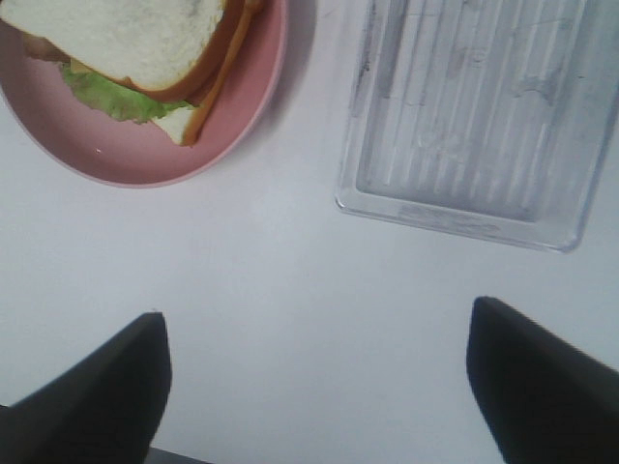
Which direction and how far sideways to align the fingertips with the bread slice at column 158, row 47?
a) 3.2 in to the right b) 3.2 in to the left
b)
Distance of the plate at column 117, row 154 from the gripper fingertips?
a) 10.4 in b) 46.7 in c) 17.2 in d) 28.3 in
a)
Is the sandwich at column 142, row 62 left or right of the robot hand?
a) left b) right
a)
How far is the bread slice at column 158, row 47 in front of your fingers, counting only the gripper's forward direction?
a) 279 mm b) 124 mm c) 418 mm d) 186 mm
d)
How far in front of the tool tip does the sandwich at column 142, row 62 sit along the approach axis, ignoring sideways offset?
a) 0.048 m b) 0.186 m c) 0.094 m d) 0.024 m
b)
